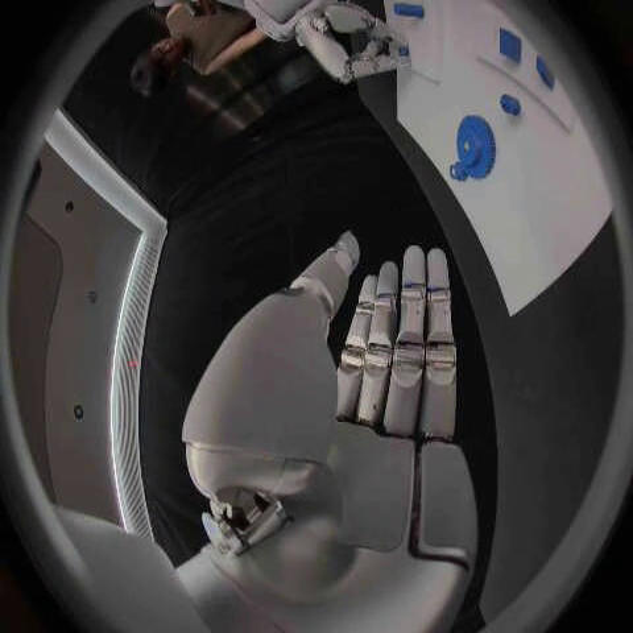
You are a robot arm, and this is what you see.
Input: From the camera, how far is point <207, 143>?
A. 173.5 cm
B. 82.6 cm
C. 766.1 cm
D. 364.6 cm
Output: B
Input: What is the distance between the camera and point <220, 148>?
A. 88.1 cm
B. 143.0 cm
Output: A
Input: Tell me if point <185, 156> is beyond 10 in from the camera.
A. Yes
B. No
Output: A
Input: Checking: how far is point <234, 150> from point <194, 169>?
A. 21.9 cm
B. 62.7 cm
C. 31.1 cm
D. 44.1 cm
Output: C
